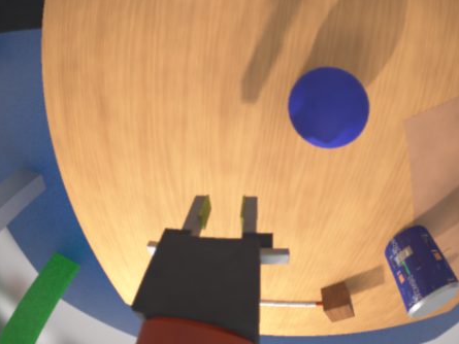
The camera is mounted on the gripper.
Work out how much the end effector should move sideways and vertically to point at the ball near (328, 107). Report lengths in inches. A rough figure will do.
right by 3 inches / up by 3 inches
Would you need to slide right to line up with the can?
yes
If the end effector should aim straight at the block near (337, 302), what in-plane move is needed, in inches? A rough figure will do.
right by 6 inches / down by 8 inches
